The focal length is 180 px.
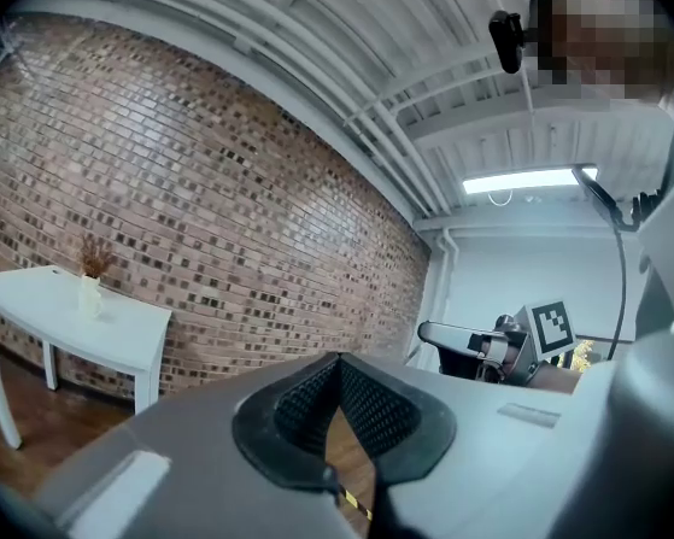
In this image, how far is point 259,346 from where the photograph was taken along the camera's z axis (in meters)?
1.176

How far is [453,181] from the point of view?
2.040 meters

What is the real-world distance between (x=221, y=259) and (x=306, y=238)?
63.3cm

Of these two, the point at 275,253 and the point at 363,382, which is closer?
the point at 363,382

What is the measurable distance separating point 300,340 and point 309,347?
120mm

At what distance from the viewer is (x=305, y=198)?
52.73 inches

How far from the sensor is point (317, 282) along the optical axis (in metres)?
1.466

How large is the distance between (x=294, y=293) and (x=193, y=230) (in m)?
0.798

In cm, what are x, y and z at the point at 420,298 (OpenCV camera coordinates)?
(134.0, 46.8, 277.1)

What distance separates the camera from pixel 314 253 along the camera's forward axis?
142.9 cm

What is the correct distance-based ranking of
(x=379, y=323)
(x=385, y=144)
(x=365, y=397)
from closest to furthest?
(x=365, y=397) → (x=385, y=144) → (x=379, y=323)

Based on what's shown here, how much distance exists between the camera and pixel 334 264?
61.77 inches

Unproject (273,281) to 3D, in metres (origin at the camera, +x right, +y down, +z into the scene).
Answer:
(-0.444, 0.084, 1.221)

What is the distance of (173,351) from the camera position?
80.9 cm

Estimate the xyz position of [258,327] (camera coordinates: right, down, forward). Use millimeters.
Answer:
(-540, 401, 1167)

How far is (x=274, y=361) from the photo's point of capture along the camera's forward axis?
49.19 inches

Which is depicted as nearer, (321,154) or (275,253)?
(275,253)

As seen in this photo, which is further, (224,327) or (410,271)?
(410,271)

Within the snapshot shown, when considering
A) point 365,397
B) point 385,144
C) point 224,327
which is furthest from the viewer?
point 385,144

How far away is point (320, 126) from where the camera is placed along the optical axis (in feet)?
4.440

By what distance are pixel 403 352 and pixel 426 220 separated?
78.51 inches

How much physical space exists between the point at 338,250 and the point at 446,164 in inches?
68.10

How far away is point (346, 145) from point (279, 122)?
69.9 cm
